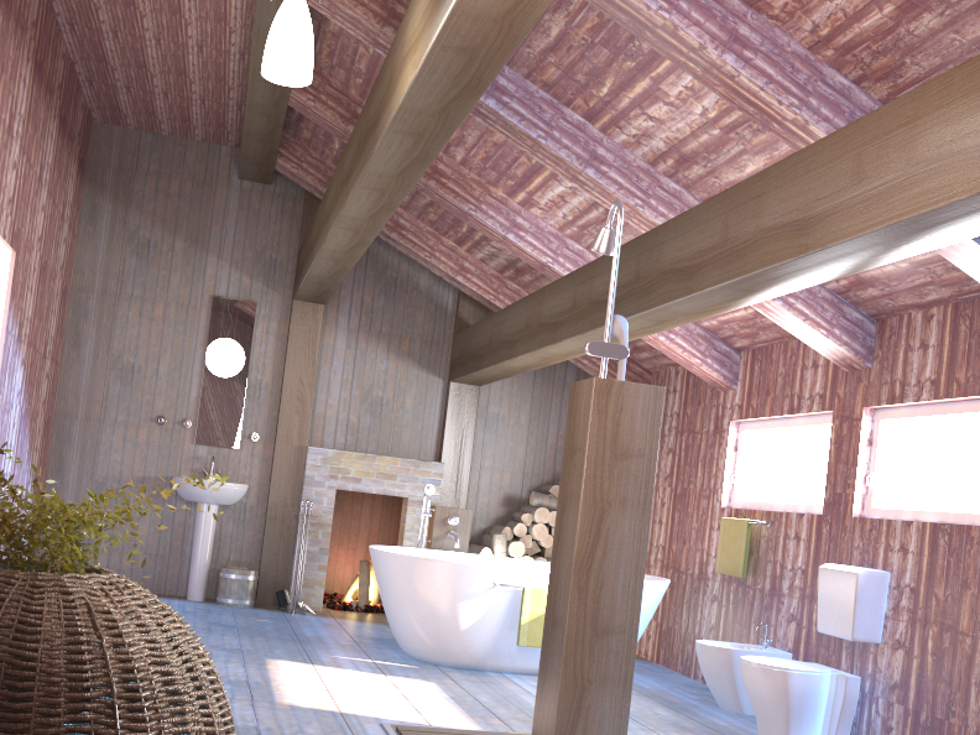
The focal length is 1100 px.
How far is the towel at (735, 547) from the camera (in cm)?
688.6
